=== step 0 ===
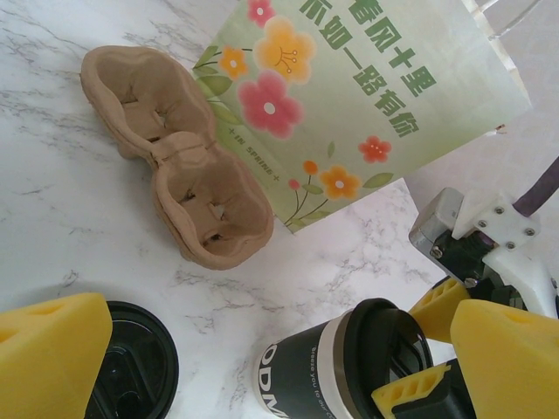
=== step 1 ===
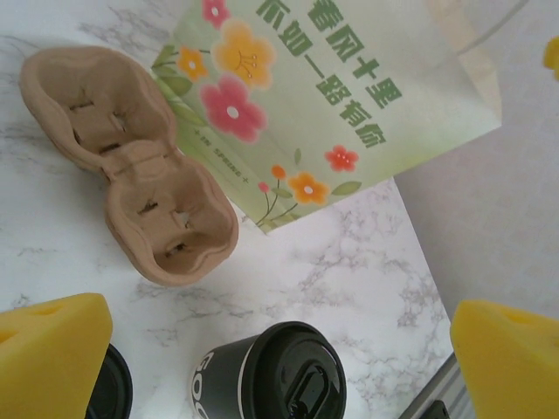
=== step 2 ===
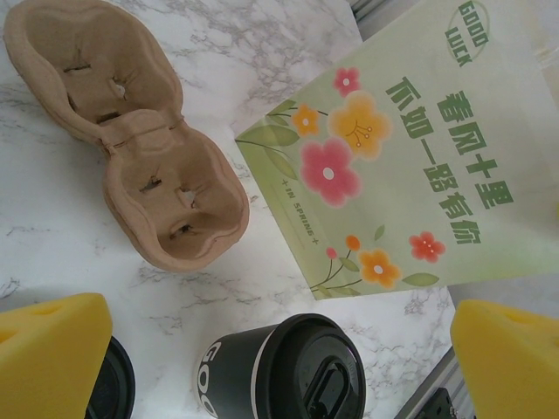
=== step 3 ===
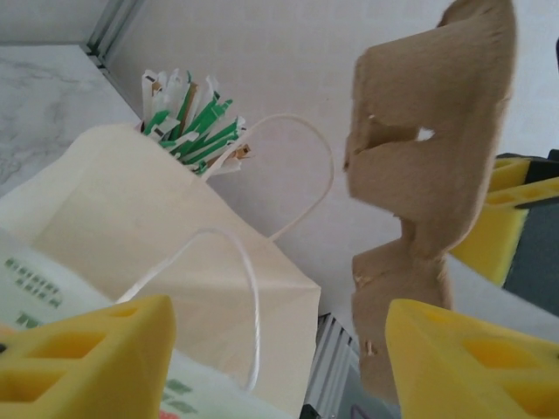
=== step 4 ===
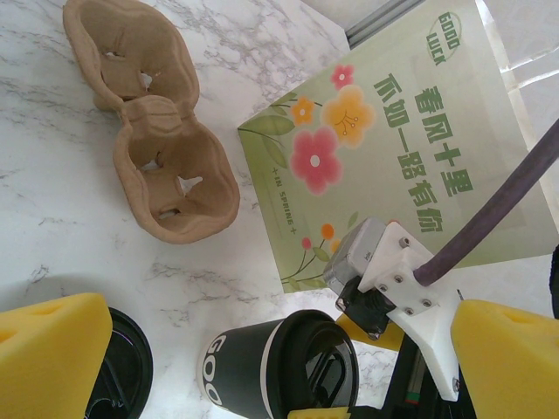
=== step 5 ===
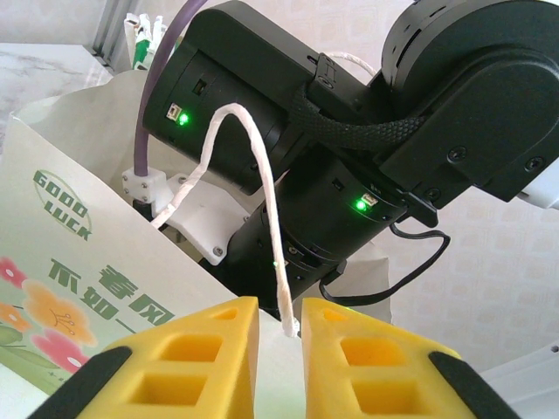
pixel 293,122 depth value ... 13.4 centimetres
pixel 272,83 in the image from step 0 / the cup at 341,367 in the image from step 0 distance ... 23.9 centimetres
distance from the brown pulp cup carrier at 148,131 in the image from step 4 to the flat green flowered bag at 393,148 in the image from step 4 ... 20.2 centimetres
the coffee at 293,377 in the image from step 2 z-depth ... 19.2 centimetres
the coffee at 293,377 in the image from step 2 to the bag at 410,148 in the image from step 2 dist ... 18.2 centimetres
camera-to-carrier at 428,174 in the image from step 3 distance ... 12.6 centimetres
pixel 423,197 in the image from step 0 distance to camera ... 76.8 centimetres
